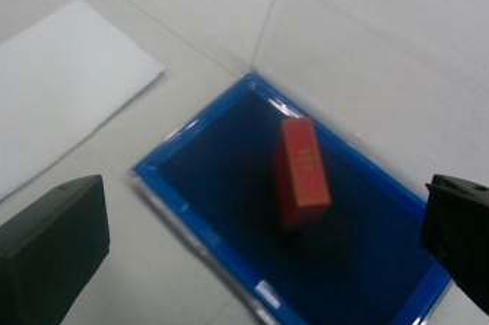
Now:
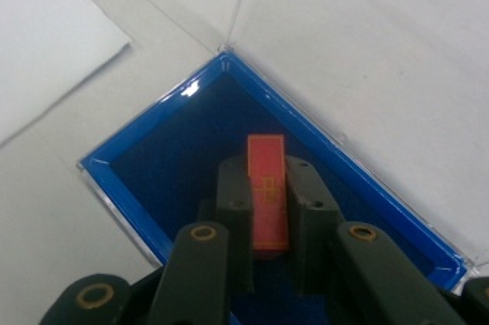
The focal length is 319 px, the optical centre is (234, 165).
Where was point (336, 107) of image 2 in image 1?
[346, 116]
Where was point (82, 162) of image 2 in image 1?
[134, 169]
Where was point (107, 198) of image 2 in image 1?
[156, 199]
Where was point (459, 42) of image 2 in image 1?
[447, 59]
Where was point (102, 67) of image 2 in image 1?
[142, 92]
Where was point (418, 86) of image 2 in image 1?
[415, 96]
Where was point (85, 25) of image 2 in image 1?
[125, 58]
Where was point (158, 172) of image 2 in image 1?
[200, 175]
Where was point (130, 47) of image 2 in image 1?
[165, 74]
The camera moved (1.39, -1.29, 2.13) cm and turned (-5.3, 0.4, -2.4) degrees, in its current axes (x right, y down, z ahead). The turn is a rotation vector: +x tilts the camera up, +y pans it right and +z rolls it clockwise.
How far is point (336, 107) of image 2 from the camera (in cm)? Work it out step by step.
In image 1: (346, 116)
Lens distortion: small
Without the rotation = (346, 116) rotated by (5.3, -0.4, 2.4) degrees = (348, 90)
Disparity in y = 90 - 107 = -17 px
Pixels from centre = 90 - 165 = -75 px
Depth = (focal length · move down - pixels from centre · move ahead) / disparity = (319 · (-1.29) - (-75) · 2.13) / (-17) = (-411.51 - (-159.75)) / (-17) = -251.76 / (-17) = 14.8 cm
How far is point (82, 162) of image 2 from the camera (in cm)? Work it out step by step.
In image 1: (134, 169)
Lens distortion: small
Without the rotation = (134, 169) rotated by (5.3, -0.4, 2.4) degrees = (132, 135)
Disparity in x = 132 - 82 = 50 px
Pixels from centre = 132 - 234 = -102 px
Depth = (focal length · move right - pixels from centre · move ahead) / disparity = (319 · 1.39 - (-102) · 2.13) / 50 = (443.41 - (-217.26)) / 50 = 660.67 / 50 = 13.2 cm
